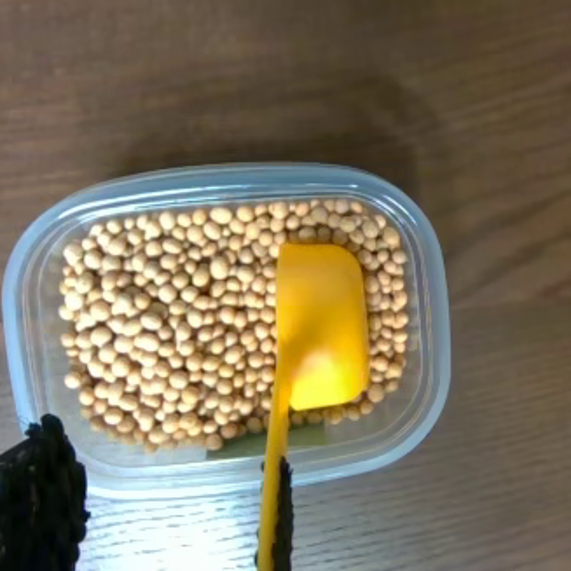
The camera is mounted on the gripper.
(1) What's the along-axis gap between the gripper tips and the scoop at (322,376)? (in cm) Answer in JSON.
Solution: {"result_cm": 9.9}
